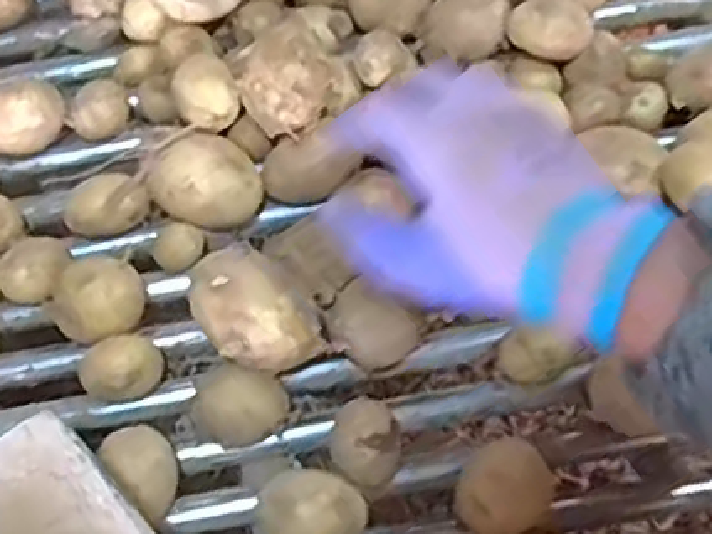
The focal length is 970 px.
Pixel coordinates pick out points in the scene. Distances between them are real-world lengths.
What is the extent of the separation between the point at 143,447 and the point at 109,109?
194mm

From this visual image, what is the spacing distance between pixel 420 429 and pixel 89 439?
6.68 inches

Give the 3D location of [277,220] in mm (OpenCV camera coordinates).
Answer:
(-44, -26, 543)

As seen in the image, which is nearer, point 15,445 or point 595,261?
point 595,261

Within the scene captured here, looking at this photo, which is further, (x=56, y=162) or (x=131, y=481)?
(x=56, y=162)

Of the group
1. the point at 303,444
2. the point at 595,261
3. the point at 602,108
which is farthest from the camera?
the point at 602,108

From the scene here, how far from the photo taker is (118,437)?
1.517ft

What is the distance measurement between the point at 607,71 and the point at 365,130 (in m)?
0.214

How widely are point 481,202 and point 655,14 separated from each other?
0.976ft

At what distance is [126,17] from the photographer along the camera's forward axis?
1.845ft

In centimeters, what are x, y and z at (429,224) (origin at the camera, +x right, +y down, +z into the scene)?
(2.8, -1.7, 39.2)

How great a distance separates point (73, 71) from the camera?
59.7 cm

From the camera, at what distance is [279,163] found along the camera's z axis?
0.528 m

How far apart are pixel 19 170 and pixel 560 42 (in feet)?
1.033

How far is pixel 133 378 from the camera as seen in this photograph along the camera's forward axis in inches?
18.39

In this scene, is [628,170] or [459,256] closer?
[459,256]

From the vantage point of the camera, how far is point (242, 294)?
460mm

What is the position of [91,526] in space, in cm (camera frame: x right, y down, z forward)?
(-11.3, 11.1, 41.1)

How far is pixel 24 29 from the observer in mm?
591

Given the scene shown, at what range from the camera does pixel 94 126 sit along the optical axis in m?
0.535

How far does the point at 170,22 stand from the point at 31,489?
278 millimetres

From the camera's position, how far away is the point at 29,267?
0.490m

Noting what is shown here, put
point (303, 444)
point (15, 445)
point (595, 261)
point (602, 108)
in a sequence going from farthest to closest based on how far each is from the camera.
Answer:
point (602, 108) > point (303, 444) > point (15, 445) > point (595, 261)
